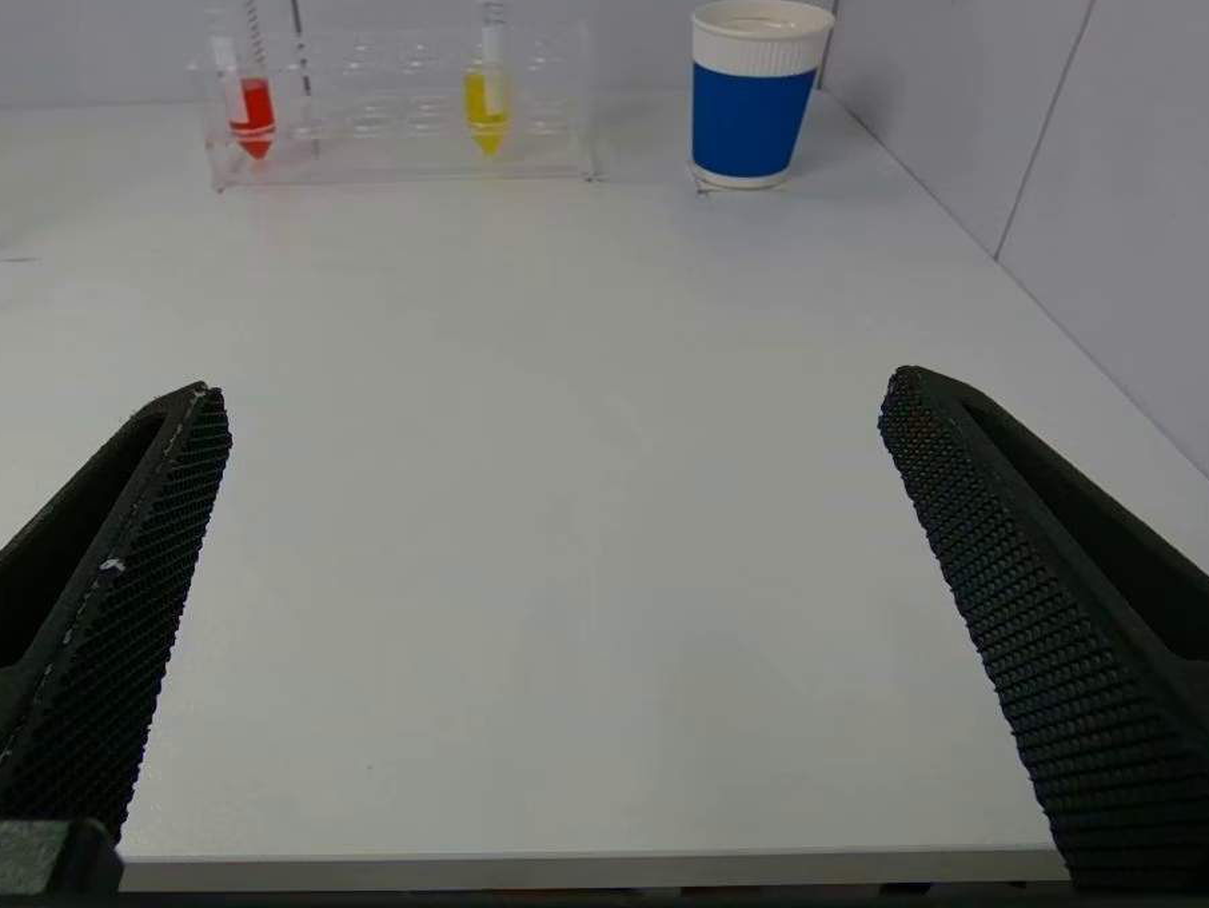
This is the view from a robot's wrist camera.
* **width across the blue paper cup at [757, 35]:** 6 centimeters
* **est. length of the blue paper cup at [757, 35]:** 11 centimeters
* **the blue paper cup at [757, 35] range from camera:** 46 centimeters
